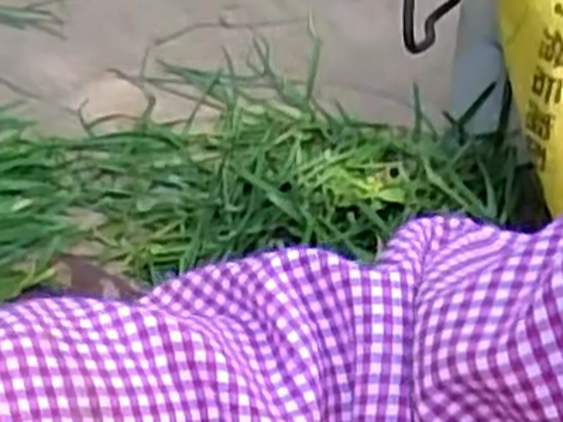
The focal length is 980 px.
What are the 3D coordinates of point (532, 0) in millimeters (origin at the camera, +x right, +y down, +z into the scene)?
(183, -155, 766)

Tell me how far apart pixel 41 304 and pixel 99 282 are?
403mm

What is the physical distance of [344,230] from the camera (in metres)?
0.919

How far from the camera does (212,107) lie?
1.212 meters

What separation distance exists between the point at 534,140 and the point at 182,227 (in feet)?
1.267

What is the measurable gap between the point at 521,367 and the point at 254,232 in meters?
0.692

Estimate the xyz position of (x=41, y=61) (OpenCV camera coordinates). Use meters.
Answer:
(-0.313, -0.196, 1.255)

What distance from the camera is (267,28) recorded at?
1372 millimetres

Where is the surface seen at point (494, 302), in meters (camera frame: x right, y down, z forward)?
(0.061, 0.027, 0.294)

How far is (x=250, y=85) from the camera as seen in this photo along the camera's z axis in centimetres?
125.8

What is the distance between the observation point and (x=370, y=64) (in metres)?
1.296

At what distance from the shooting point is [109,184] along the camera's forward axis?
1.094 metres

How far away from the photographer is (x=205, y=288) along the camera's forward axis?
1.147 ft

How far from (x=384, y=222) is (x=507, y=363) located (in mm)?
640

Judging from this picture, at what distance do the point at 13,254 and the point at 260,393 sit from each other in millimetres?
434

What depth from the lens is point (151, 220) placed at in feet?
3.428

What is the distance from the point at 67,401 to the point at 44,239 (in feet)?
1.517

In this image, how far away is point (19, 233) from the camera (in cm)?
70.7
